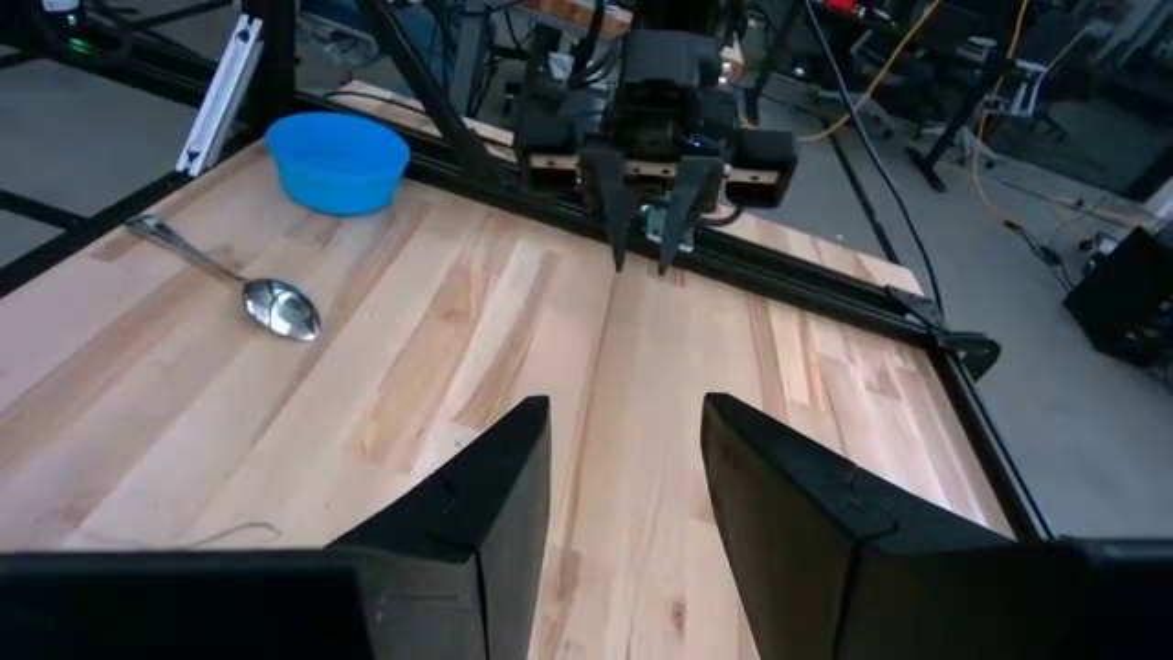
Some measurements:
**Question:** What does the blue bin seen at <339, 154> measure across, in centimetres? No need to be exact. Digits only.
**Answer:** 10

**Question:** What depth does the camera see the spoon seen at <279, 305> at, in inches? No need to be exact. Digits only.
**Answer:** 16

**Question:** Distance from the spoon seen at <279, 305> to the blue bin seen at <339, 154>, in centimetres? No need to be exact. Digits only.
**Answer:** 21

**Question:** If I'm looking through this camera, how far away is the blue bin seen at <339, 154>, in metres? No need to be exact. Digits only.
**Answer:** 0.56

